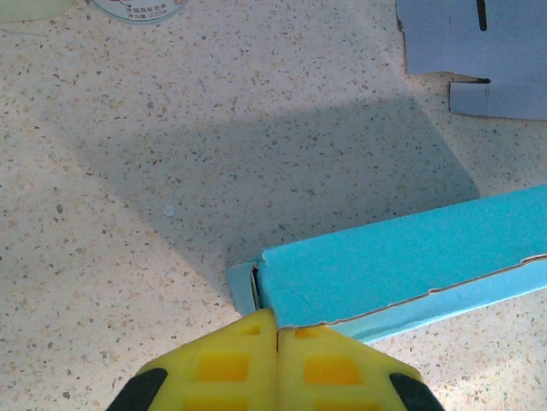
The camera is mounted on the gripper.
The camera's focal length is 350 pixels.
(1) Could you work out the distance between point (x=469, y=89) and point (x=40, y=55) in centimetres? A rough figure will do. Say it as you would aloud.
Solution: Thirty-one centimetres
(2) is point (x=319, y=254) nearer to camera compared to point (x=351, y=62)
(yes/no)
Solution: Yes
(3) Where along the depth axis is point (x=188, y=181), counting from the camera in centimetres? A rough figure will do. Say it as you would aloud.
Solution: Twenty-three centimetres
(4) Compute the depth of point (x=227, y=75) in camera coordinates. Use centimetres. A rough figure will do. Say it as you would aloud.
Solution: Twenty-four centimetres
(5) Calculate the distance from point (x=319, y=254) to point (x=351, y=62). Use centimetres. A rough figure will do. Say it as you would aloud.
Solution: Twenty-one centimetres
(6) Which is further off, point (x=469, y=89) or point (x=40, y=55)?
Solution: Point (x=469, y=89)
